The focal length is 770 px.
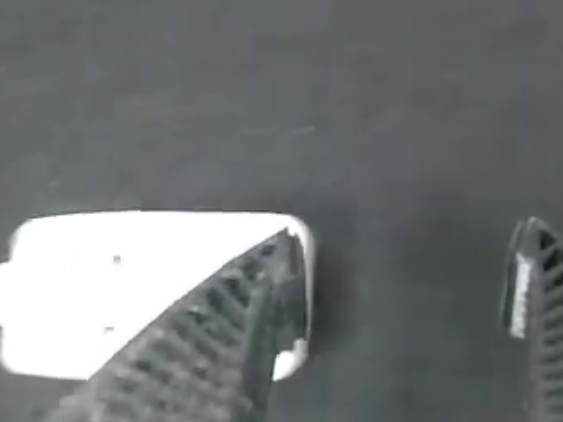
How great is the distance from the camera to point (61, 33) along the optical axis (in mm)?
169

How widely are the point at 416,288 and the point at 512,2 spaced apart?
64 millimetres

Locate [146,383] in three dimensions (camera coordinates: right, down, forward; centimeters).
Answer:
(-1.6, 2.1, 9.8)

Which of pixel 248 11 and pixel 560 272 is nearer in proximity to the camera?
pixel 560 272

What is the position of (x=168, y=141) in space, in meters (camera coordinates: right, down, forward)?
(-0.023, -0.015, 0.164)

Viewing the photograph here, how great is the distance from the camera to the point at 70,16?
16.9 centimetres

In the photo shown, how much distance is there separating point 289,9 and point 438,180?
49 mm

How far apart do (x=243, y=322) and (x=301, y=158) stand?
5.8 cm

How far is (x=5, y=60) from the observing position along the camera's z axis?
0.170m

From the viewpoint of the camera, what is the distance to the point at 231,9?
0.540ft

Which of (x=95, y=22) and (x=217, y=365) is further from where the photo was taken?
(x=95, y=22)

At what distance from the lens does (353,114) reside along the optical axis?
0.159 metres

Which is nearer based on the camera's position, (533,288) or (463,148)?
(533,288)

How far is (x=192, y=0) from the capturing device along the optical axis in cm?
16.6

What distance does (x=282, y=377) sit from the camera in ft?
0.515

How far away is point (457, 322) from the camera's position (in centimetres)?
15.3

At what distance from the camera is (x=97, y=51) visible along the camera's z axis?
168 mm

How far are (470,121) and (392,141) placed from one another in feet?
0.055

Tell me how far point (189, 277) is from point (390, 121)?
0.173 ft

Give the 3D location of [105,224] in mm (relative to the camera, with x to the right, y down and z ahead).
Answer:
(-32, 2, 145)

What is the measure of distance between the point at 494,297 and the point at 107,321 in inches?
2.90
